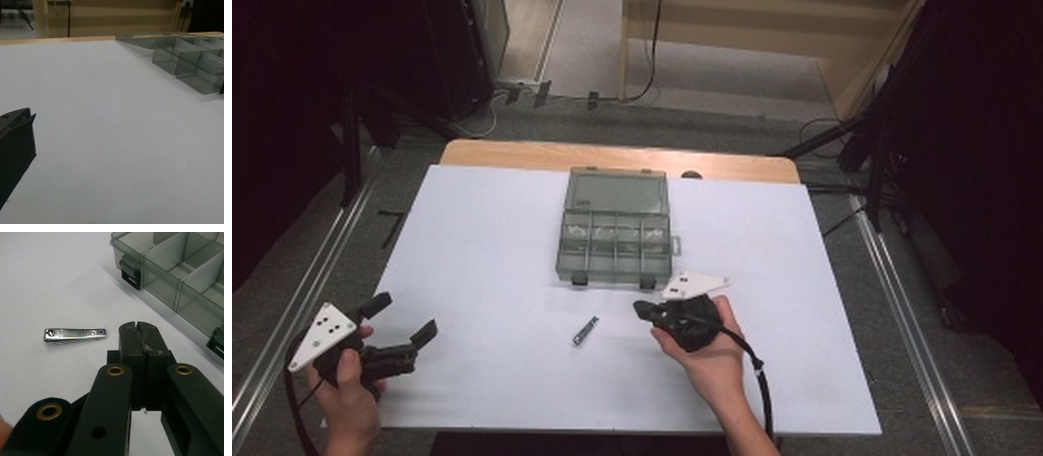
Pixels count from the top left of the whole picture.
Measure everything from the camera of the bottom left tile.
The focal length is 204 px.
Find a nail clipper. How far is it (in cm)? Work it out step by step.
Position in the image: (75, 334)
Endpoints: (44, 336), (106, 336)
Size in pixels = 106 - 44 = 62 px
Physical size ≈ 5.6 cm
Depth = focal length * physical size / size in pixels = 204 * 5.6 / 62 = 18.4 cm
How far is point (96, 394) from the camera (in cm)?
6.3
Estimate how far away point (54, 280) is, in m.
0.240
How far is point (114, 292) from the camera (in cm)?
21.9
